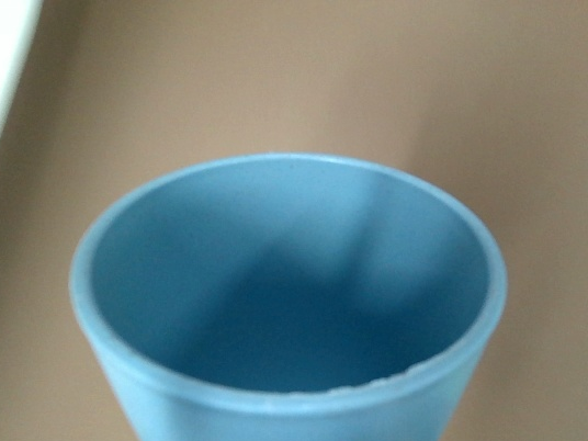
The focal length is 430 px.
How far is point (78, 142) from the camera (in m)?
0.396
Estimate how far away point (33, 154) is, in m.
0.400
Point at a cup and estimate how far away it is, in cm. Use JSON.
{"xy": [293, 362], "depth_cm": 17.9}
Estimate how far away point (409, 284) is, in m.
0.144
